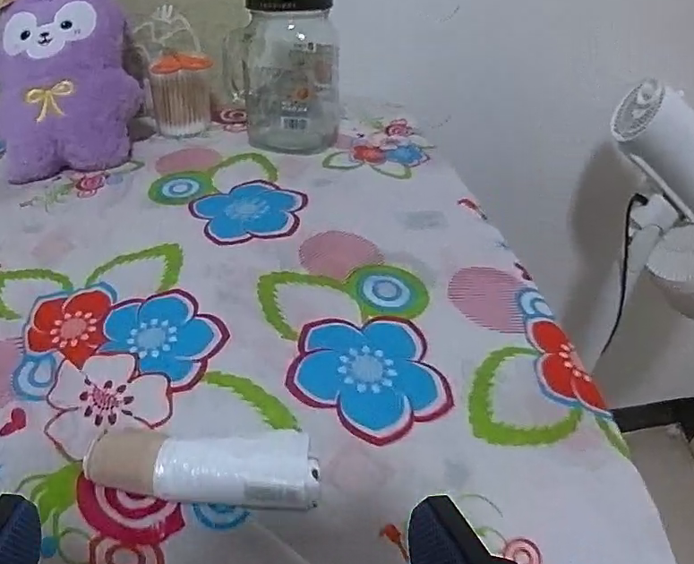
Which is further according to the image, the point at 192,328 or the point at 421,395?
the point at 192,328

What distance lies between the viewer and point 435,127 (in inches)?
25.52

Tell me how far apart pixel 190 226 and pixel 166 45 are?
0.909 ft

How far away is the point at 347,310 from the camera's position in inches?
12.13

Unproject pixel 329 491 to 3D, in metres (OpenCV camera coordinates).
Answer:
(-0.005, 0.085, 0.214)

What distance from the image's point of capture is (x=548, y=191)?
2.395 feet

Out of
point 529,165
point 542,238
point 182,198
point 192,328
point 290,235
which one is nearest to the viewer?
point 192,328

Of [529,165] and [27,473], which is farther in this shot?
[529,165]

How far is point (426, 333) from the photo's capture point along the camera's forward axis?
299 mm

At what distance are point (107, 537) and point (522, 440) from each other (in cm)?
18.9

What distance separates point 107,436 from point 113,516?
1.36 inches

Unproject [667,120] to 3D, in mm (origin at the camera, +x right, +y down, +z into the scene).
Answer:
(347, -177, 497)

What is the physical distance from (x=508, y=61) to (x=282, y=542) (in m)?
0.60

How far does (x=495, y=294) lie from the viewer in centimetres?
33.3

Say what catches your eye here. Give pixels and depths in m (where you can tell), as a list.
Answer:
- cotton swab jar (179, 96): 0.485 m
- purple plush toy (58, 89): 0.408 m
- glass mug jar (293, 73)

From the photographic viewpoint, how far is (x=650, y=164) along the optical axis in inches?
21.48

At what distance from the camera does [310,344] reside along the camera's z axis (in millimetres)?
285

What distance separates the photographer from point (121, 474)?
0.644 feet
